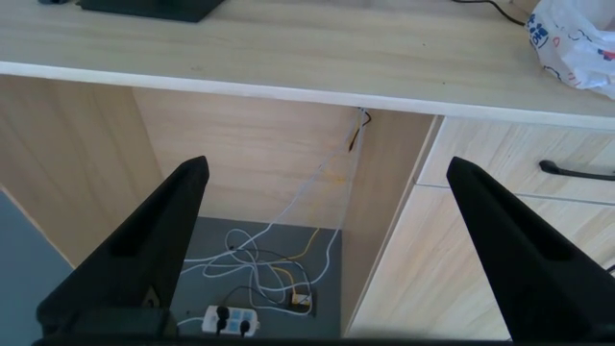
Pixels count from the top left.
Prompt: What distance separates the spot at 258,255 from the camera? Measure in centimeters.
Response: 125.4 centimeters.

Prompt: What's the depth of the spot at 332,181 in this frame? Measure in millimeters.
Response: 1164 millimeters.

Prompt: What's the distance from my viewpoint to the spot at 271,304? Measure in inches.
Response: 44.7 inches.

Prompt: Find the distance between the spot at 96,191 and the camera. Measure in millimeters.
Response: 860 millimeters.

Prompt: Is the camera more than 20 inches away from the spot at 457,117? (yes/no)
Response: No.

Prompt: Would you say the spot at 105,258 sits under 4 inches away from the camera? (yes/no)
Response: Yes.

